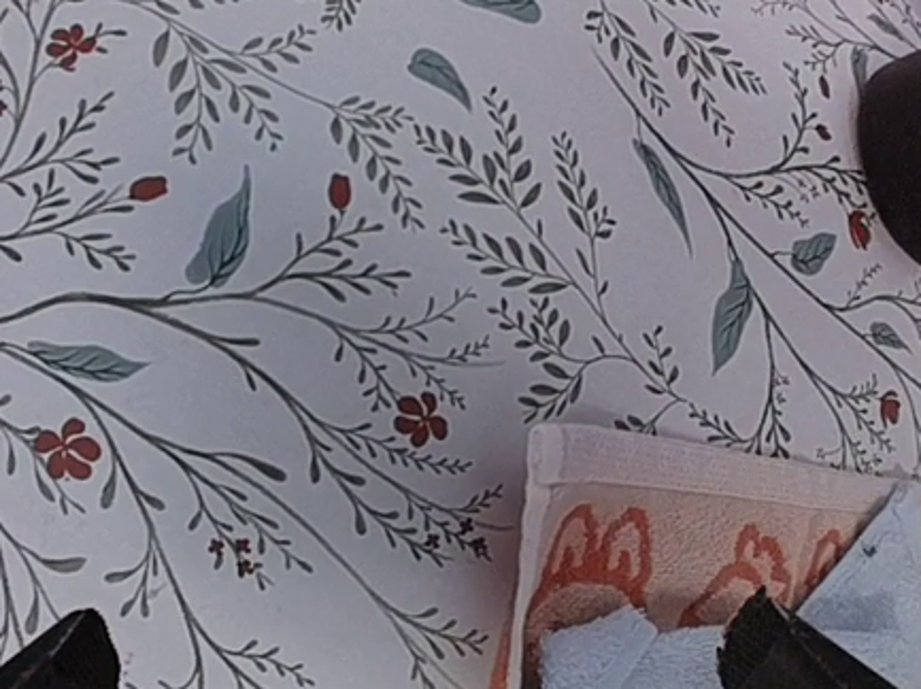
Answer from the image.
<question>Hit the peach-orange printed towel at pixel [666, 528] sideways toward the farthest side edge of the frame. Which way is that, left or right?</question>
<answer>Left</answer>
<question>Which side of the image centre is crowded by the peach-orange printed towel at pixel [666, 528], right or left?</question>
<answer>Right</answer>
